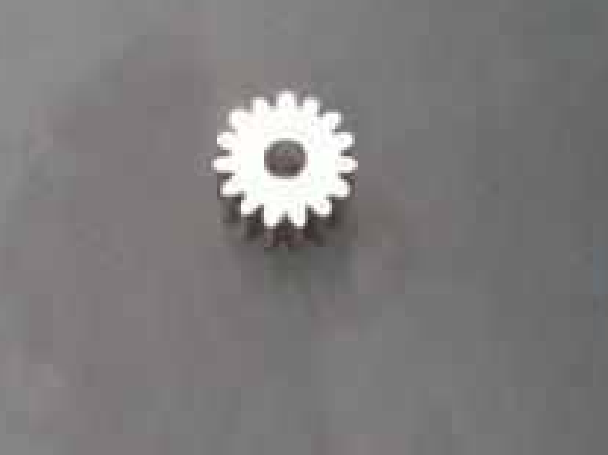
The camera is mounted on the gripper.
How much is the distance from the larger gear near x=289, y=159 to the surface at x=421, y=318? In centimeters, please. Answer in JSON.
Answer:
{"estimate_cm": 7.8}
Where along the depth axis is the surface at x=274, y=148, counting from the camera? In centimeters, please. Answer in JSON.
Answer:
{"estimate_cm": 35.4}
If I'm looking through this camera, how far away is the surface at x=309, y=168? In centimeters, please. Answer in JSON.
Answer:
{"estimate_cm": 34.9}
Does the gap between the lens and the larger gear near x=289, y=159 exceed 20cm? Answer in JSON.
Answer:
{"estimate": true}
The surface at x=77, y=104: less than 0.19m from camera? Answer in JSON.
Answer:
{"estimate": false}
